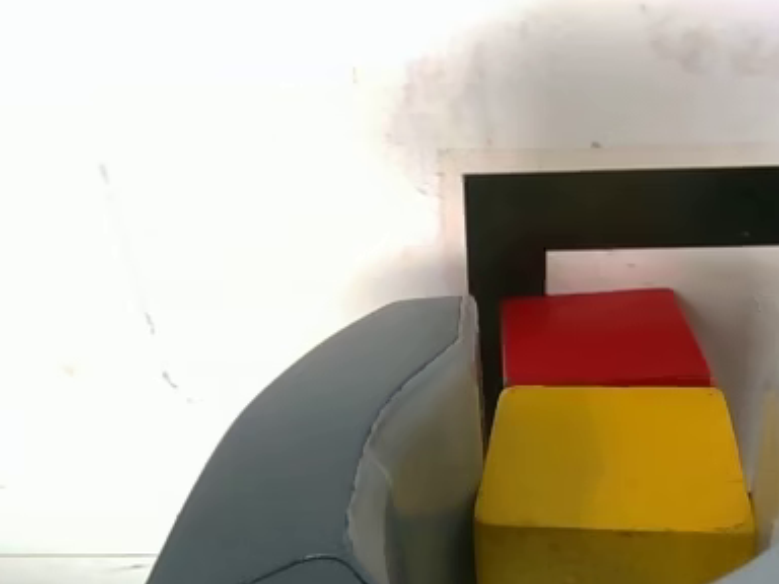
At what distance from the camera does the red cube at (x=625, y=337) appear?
About 167 mm.
